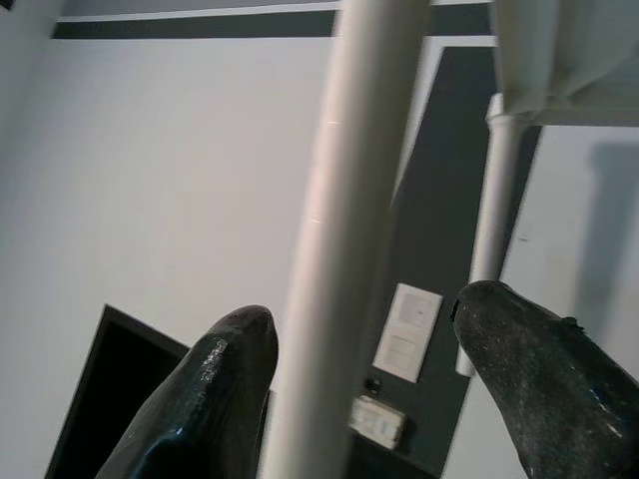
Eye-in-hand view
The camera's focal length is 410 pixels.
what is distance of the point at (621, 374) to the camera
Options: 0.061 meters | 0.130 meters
0.061 meters
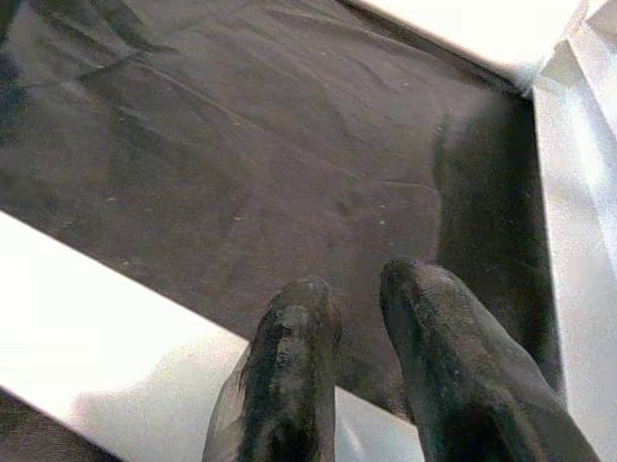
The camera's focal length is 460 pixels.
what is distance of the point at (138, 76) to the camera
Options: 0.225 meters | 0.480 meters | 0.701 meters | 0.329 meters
0.225 meters
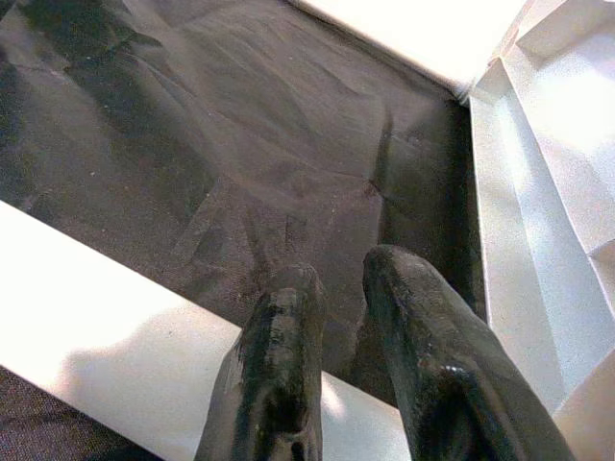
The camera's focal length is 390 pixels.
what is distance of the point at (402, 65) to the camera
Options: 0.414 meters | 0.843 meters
0.414 meters
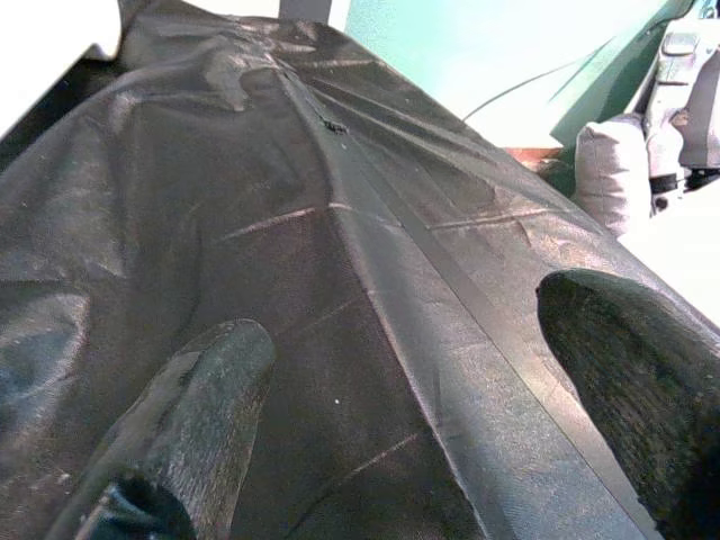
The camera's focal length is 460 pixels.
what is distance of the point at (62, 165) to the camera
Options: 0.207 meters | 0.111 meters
0.207 meters
